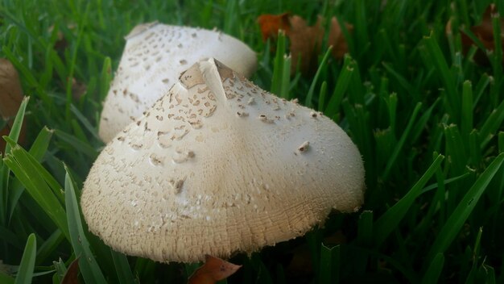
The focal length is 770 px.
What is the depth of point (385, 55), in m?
0.540
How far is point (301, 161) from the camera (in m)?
0.342
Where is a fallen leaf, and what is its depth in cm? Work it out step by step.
Pixel: (304, 38)
Endpoints: (258, 23), (347, 51)
Span in the image = √((347 - 258)² + (51 - 23)²) = 93 px
Real span ≈ 6.7 cm
Distance = focal length · real span / span in the image = 770 · 6.7 / 93 = 55.5 cm
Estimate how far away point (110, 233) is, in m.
0.336
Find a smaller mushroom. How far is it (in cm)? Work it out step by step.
Pixel: (163, 68)
Endpoints: (104, 103), (225, 34)
Span in the image = √((225 - 104)² + (103 - 34)²) = 139 px
Real span ≈ 8.1 cm
Distance = focal length · real span / span in the image = 770 · 8.1 / 139 = 44.9 cm
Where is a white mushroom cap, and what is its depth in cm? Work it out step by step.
Pixel: (219, 173)
Endpoints: (81, 197), (357, 148)
Span in the image = √((357 - 81)² + (197 - 148)²) = 280 px
Real span ≈ 12.4 cm
Distance = focal length · real span / span in the image = 770 · 12.4 / 280 = 34.1 cm
